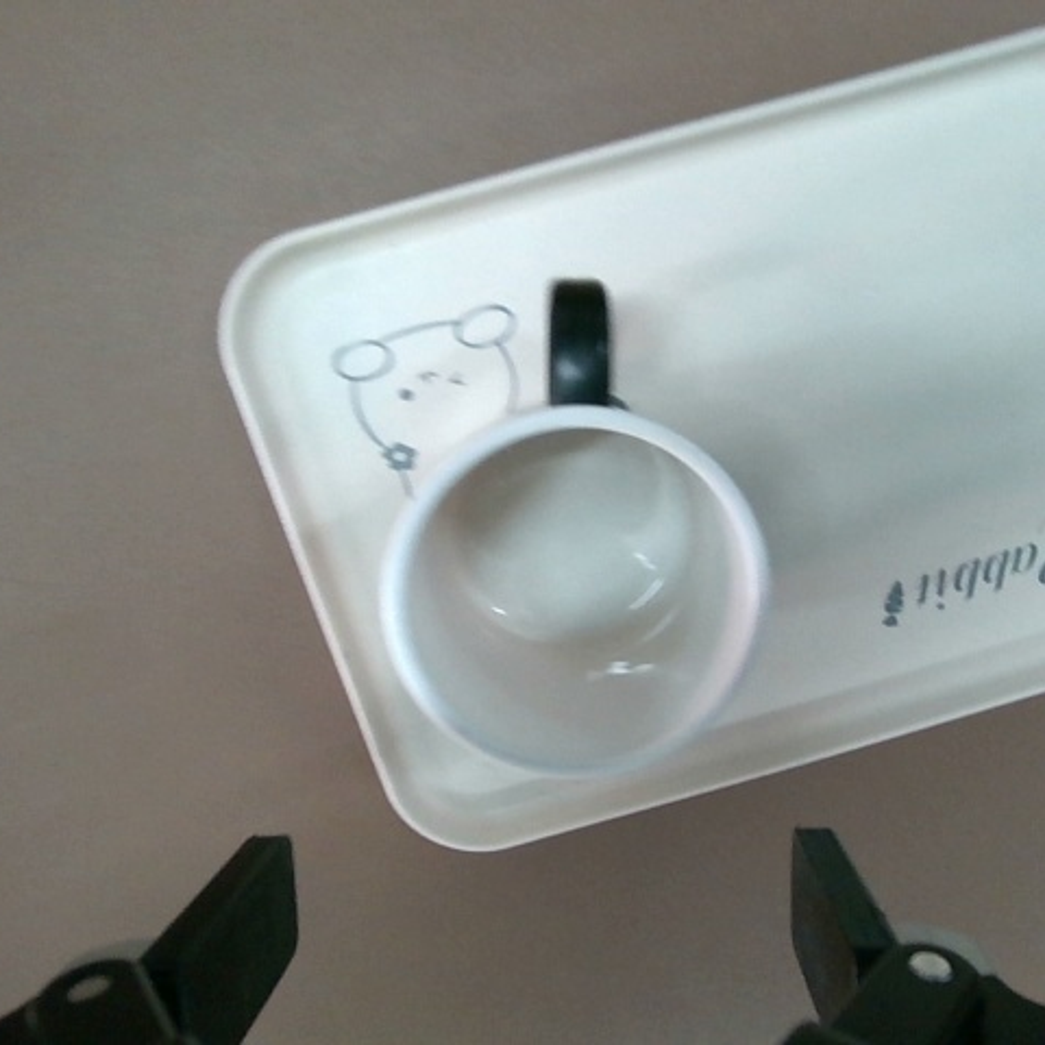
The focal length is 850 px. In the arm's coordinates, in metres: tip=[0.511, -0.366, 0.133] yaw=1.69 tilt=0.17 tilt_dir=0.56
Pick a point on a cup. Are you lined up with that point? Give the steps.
Cup: at (575, 591)
Spot straight below the gripper: (541, 614)
Offset right in the picture ≈ 0.012 m
Offset up in the picture ≈ 0.009 m
Picture right, in the arm's axes = (cos(yaw), sin(yaw)) = (cos(1.69), sin(1.69)) = (-0.119, 0.993)
Picture up, in the arm's axes = (-sin(yaw), cos(yaw)) = (-0.993, -0.119)
Move = offset right × picture right + offset up × picture up = 0.012 × (-0.119, 0.993) + 0.009 × (-0.993, -0.119) = (-0.010, 0.011) m
Target = tip + move = (0.511, -0.366) + (-0.010, 0.011) = (0.501, -0.355) m
Length of the move = √((-0.010)² + 0.011²) = 0.015 m
Lined up (within 0.02 m)? 0.015 < 0.02, so yes
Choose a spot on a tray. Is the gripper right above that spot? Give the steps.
Tray: at (943, 327)
Spot straight below the gripper: (541, 614)
Offset right in the picture ≈ 0.140 m
Offset up in the picture ≈ 0.095 m
Picture right, in the arm's axes = (cos(yaw), sin(yaw)) = (cos(1.69), sin(1.69)) = (-0.119, 0.993)
Picture up, in the arm's axes = (-sin(yaw), cos(yaw)) = (-0.993, -0.119)
Move = offset right × picture right + offset up × picture up = 0.140 × (-0.119, 0.993) + 0.095 × (-0.993, -0.119) = (-0.111, 0.128) m
Target = tip + move = (0.511, -0.366) + (-0.111, 0.128) = (0.400, -0.238) m
Length of the move = √((-0.111)² + 0.128²) = 0.169 m
Lined up (within 0.02 m)? 0.169 ≥ 0.02, so no
